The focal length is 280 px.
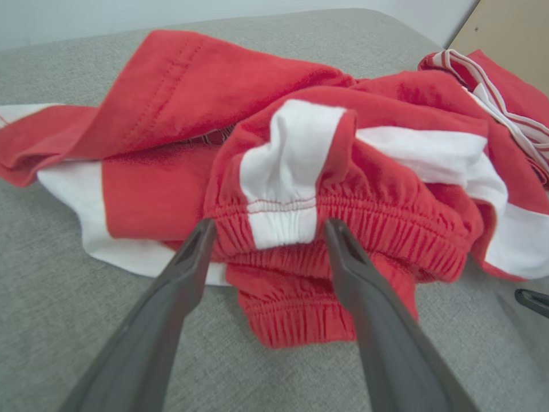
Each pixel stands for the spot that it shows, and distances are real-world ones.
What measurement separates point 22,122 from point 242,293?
11.7 cm

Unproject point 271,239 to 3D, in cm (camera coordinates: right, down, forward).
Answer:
(-0.1, 1.1, 9.6)

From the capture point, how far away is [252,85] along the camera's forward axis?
4.59 inches

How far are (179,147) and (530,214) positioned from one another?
17.4 centimetres

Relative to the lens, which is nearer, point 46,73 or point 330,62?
point 46,73

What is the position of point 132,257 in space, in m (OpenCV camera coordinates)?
(-0.059, 0.021, 0.113)

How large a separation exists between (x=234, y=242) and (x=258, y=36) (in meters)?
0.271

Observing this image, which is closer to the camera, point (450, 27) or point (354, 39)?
point (354, 39)

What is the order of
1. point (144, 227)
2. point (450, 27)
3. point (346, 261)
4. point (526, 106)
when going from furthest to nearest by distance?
point (450, 27) > point (526, 106) > point (144, 227) > point (346, 261)

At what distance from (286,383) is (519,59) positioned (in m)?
1.293

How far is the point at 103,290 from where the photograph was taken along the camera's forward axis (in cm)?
11.0

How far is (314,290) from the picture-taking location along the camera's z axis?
4.03 inches

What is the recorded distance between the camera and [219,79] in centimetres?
11.0

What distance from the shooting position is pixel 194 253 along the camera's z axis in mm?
81

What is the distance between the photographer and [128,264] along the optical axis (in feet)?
0.372

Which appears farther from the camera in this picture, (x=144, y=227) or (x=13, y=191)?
(x=13, y=191)

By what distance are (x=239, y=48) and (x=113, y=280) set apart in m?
0.112

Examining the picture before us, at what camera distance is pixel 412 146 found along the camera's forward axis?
0.351 ft

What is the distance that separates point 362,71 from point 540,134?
175 millimetres

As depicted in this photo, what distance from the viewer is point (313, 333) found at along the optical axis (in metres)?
0.100

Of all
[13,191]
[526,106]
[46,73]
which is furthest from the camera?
[526,106]

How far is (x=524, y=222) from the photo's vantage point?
14.2 centimetres

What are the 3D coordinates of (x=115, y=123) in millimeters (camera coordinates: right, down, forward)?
(-54, -28, 91)
